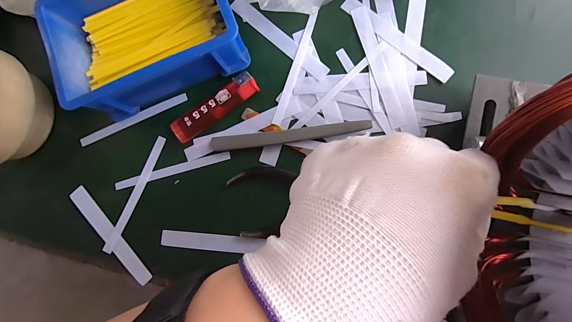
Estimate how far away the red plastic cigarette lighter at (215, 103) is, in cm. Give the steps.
Endpoints: (175, 136), (253, 79)
Real size ≈ 8.5 cm
Size in pixels = √((253 − 175)² + (136 − 79)²) = 97 px
Focal length ≈ 290 px
Distance from the camera = focal length × real size / size in pixels = 290 × 8.5 / 97 = 25.4 cm
